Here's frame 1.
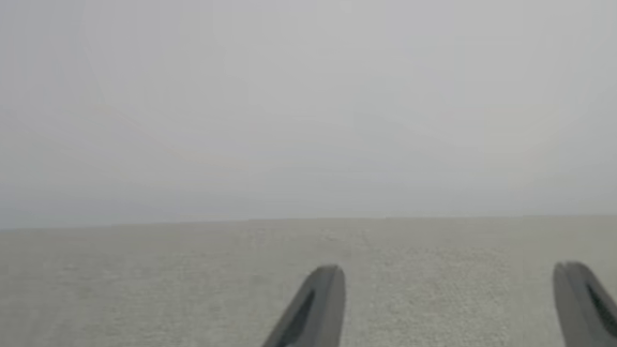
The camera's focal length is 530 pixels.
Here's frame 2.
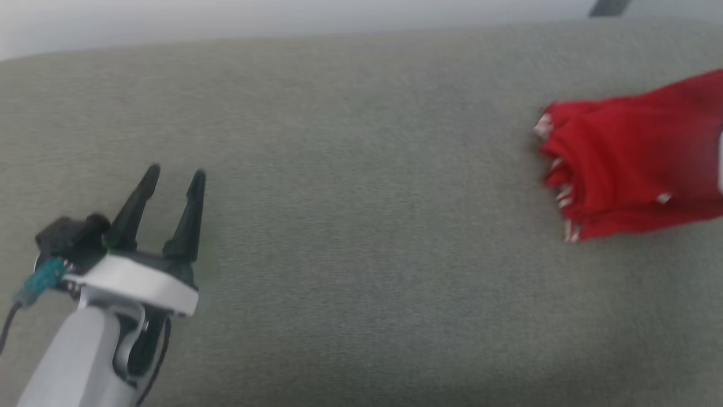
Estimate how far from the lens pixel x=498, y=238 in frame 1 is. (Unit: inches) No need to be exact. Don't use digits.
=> Thirteen inches.
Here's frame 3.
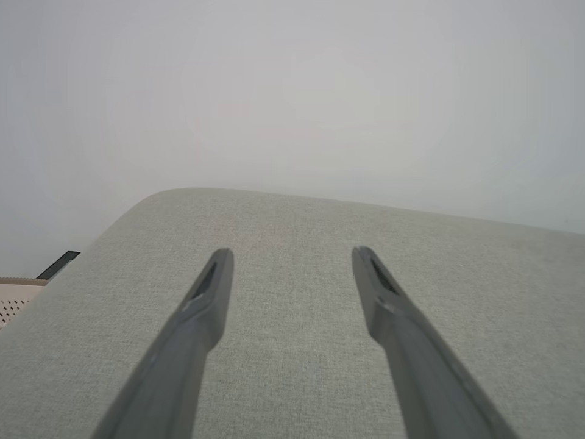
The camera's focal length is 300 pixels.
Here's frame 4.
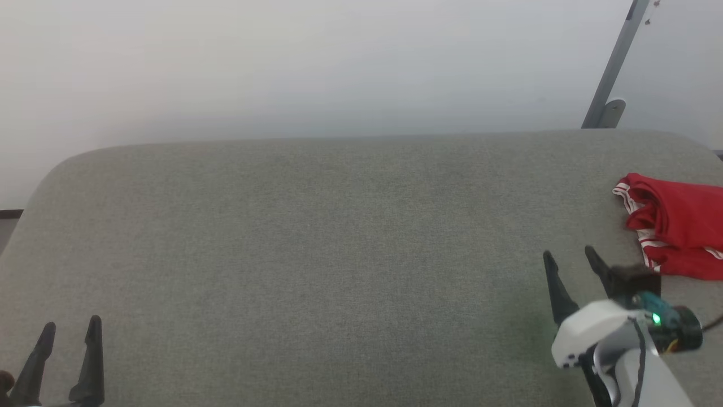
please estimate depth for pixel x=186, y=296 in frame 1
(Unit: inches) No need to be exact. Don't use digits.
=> Twelve inches.
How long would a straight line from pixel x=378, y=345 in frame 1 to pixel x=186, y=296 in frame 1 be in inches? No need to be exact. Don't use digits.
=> Four inches.
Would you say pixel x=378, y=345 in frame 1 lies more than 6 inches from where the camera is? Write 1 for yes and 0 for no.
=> 1
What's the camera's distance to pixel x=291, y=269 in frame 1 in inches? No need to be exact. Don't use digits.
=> Twelve inches.
